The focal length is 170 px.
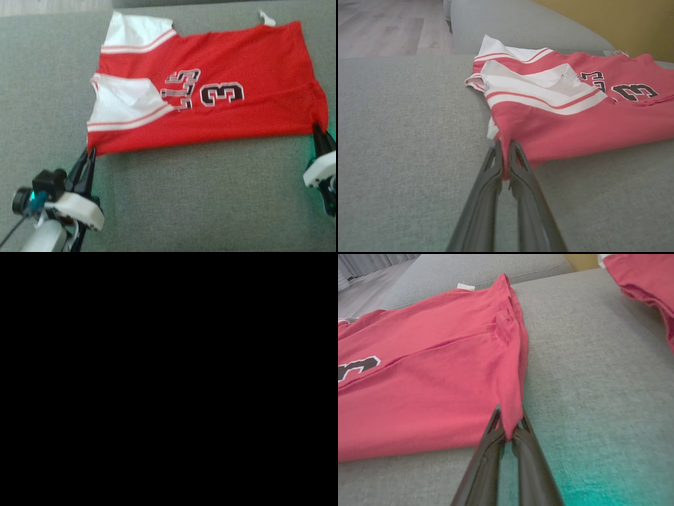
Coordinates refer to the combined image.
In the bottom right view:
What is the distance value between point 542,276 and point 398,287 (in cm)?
39.8

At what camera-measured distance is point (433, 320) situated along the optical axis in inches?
8.06

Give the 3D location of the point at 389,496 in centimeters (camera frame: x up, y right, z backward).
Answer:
(-6.5, -6.6, -8.9)

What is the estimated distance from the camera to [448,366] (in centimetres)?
13.8

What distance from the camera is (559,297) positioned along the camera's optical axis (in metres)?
0.209

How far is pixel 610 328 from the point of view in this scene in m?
0.150

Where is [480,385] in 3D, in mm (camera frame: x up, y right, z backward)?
(-4, -18, -120)

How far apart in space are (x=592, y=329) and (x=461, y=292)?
183mm

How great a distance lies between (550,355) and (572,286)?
0.473ft

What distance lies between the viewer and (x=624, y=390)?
10.8cm

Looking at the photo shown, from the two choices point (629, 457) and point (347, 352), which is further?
point (347, 352)

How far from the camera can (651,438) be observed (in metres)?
0.088

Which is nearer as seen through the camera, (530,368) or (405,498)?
(405,498)

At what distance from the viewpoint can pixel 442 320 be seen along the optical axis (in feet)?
0.660

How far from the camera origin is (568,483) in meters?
0.080

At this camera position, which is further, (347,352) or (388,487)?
(347,352)

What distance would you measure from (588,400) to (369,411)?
15.3 centimetres

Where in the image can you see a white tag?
(466, 287)
